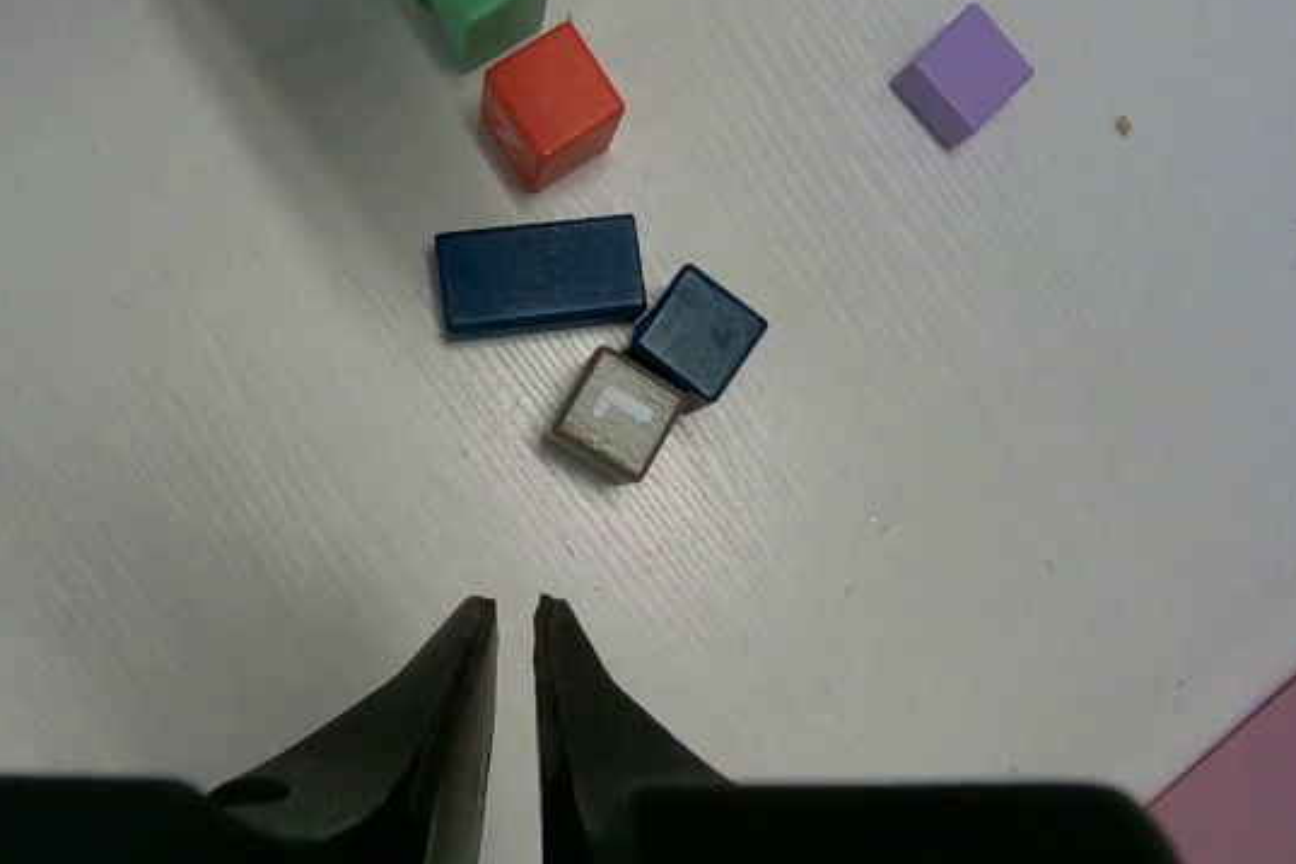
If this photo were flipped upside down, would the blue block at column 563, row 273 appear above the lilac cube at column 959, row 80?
Yes.
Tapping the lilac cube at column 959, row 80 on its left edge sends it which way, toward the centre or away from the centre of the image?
Away from the centre.
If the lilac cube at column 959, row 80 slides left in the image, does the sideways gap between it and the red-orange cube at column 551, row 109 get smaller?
Yes.
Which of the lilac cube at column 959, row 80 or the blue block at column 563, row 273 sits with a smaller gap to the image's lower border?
The blue block.
